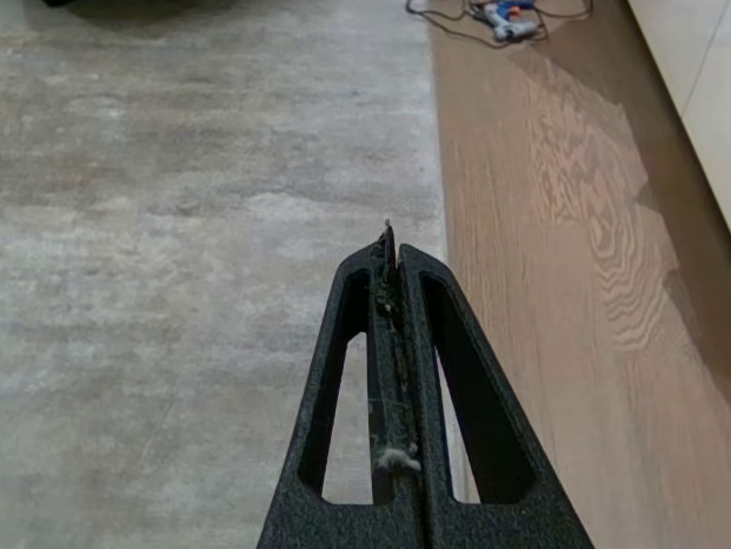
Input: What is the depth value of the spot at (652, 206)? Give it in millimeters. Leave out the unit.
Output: 1521
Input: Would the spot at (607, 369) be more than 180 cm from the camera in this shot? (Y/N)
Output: N
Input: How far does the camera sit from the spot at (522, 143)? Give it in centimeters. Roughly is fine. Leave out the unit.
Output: 165
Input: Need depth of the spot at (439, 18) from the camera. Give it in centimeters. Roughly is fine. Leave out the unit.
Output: 198
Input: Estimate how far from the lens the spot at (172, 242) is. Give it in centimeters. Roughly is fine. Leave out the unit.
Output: 140
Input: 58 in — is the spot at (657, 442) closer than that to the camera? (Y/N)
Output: Y
